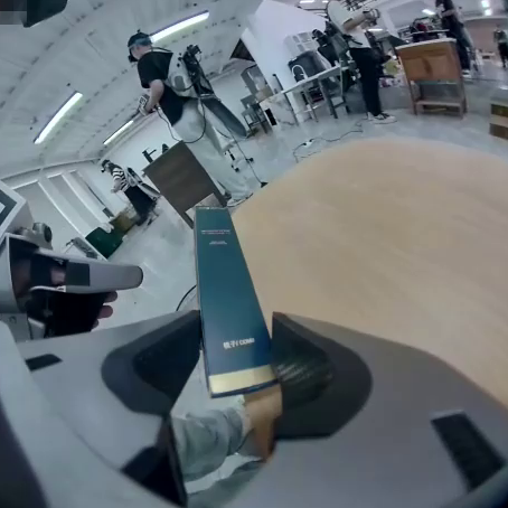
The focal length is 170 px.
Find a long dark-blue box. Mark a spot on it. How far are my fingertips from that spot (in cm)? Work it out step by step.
Where the fingertips would meet: at (225, 310), depth ≈ 10.7 cm
Long dark-blue box: at (235, 335), depth ≈ 9.3 cm
Forward = object depth - fingertip depth = 9.3 - 10.7 = -1.4 cm
Right of the fingertips ≈ 0.6 cm
Down from the fingertips ≈ 1.0 cm
Straight-line distance = √(forward² + right² + down²) = √((-1.4)² + 0.6² + 1.0²) = 1.8 cm
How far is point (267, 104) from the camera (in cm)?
307.3
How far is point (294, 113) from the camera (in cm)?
305.6
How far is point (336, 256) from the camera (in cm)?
17.2
